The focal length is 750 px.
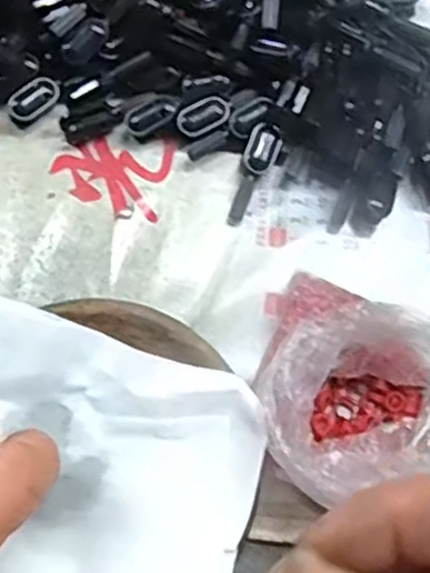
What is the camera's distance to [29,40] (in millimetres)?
319

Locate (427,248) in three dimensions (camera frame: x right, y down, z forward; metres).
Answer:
(0.088, -0.016, 0.312)

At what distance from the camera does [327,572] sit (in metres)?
0.176

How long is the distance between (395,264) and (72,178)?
14.0cm

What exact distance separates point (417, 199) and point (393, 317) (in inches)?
3.02

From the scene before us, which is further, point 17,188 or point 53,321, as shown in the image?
point 17,188

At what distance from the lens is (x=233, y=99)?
322 millimetres

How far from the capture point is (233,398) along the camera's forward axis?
262 mm

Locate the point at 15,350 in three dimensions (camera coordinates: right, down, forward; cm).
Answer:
(-7.2, 2.2, 27.5)

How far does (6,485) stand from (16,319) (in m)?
0.085

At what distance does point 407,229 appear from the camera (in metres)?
0.315

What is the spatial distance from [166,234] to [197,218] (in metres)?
0.015

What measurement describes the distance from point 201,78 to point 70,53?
5.7 centimetres

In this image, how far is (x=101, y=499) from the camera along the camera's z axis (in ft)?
0.885

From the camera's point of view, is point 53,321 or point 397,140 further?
point 397,140

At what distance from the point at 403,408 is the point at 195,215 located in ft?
0.367

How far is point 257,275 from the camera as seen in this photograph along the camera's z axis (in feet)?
1.008

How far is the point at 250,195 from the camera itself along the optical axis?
316 millimetres

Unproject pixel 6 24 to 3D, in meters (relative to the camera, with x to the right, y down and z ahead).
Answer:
(-0.090, -0.113, 0.315)

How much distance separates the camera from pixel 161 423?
0.270 m

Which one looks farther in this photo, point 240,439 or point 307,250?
point 307,250
